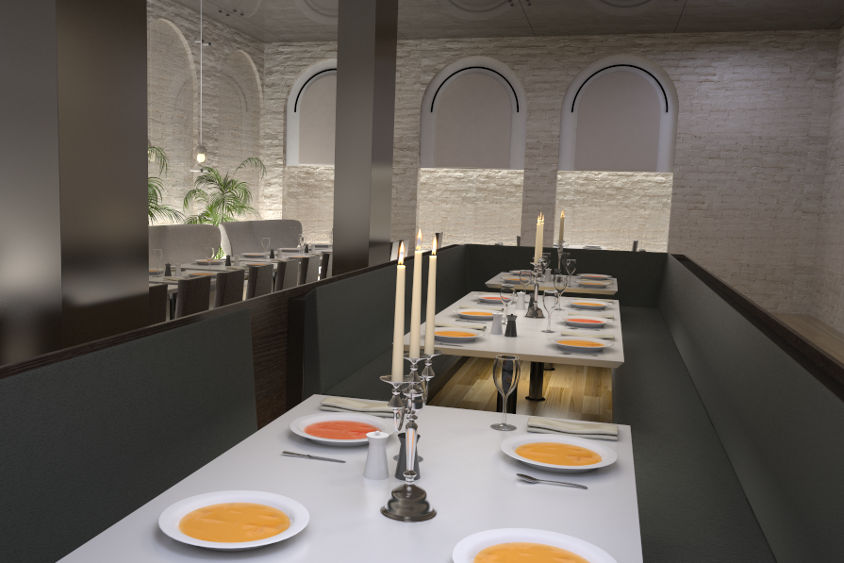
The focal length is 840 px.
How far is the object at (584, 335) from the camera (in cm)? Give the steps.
Opposite edges: (561, 332), (615, 337)
Actual size ≈ 29.1 cm
Apparent size = √((615 − 561)² + (337 − 332)²) = 54 px
Depth = focal length × actual size ÷ apparent size = 840 × 29.1 ÷ 54 = 452.7 cm
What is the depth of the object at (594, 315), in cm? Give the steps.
Opposite edges: (569, 312), (614, 317)
Actual size ≈ 28.7 cm
Apparent size = √((614 − 569)² + (317 − 312)²) = 45 px
Depth = focal length × actual size ÷ apparent size = 840 × 28.7 ÷ 45 = 535.7 cm
